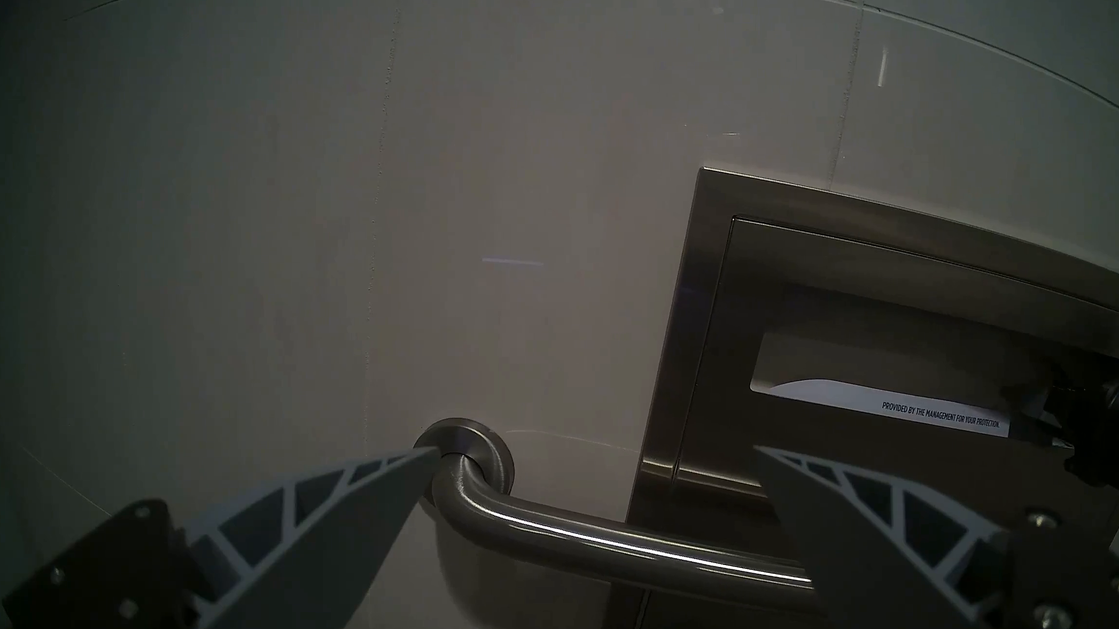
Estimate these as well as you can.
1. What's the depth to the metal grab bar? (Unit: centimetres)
32.0 centimetres
